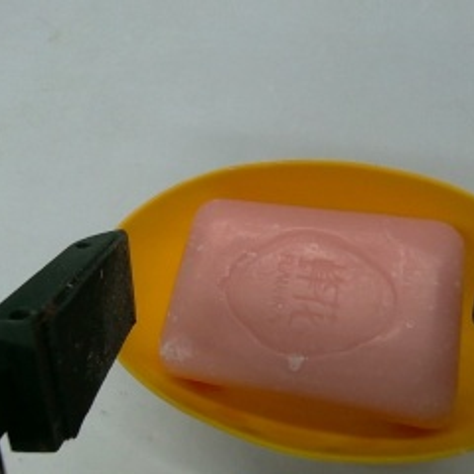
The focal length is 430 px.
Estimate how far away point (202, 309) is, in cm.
11.2
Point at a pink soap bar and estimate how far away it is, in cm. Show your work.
Pixel: (313, 315)
Opposite edges: (178, 273), (459, 330)
Apparent size = sqrt((459 - 178)**2 + (330 - 273)**2) = 287 px
Physical size ~ 7.3 cm
Depth = focal length * physical size / apparent size = 430 * 7.3 / 287 = 10.9 cm
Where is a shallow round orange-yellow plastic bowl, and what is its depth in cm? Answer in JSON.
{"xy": [316, 429], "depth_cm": 10.6}
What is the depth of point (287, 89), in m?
0.205
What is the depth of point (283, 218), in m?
0.118
